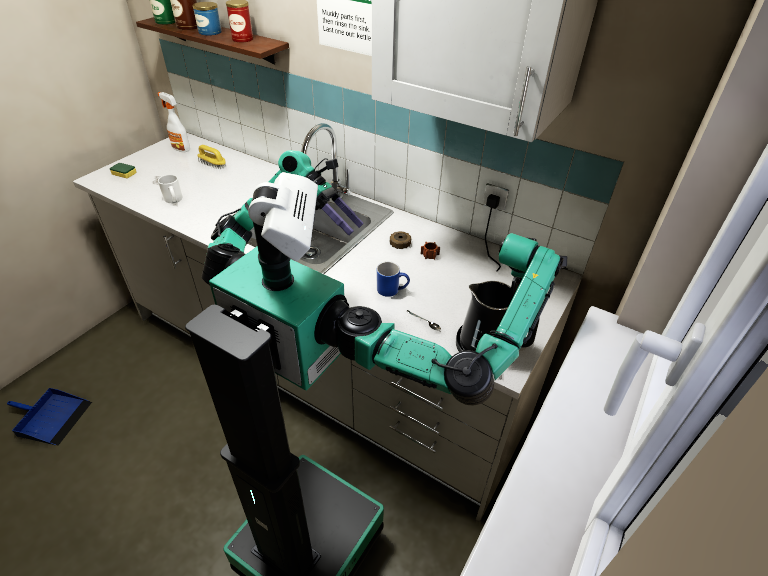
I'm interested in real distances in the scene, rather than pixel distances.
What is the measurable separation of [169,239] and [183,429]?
0.901 m

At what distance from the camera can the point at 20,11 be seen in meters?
2.014

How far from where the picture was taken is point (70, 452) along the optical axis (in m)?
2.280

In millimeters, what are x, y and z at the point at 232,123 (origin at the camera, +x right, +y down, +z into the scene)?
(-717, -779, 2416)

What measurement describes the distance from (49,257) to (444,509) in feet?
7.199

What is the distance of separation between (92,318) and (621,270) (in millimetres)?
2664

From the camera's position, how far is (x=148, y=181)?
7.479 ft

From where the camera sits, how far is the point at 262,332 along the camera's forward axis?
1.015 metres

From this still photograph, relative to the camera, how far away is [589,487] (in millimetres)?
802

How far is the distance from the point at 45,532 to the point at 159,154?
169.5cm

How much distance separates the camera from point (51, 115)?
225.3cm

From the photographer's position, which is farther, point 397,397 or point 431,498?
point 431,498

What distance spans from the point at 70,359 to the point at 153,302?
0.536m

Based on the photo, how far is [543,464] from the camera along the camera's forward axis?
830mm

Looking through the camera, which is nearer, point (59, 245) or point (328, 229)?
point (328, 229)

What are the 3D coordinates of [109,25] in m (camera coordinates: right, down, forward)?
(-1.249, -1.194, 2.320)

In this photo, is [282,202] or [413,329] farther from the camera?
[413,329]

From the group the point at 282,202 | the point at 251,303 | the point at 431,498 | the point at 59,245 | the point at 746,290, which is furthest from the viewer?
the point at 59,245

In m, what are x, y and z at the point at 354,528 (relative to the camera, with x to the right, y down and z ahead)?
(-0.105, 0.856, 1.816)

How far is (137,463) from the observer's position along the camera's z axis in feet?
7.371

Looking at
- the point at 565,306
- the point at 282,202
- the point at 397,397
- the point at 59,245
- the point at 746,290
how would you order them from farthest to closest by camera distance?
the point at 59,245, the point at 397,397, the point at 565,306, the point at 282,202, the point at 746,290

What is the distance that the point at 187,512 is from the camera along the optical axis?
2.090 m

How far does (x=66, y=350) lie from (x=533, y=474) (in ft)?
8.908
